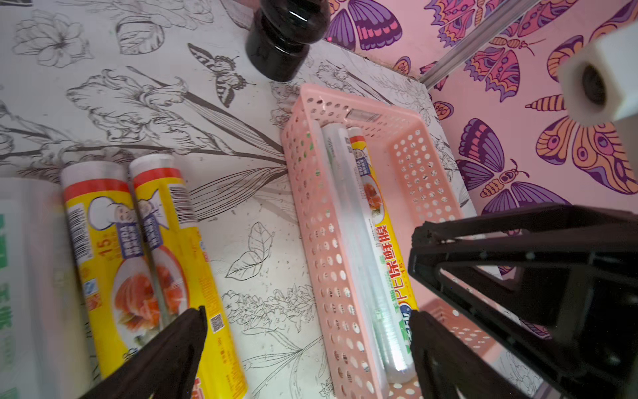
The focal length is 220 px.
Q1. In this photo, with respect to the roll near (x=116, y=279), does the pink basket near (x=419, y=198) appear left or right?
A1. Right

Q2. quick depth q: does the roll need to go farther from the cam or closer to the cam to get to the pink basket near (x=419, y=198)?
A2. Farther

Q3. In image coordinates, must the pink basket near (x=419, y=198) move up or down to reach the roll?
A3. Down

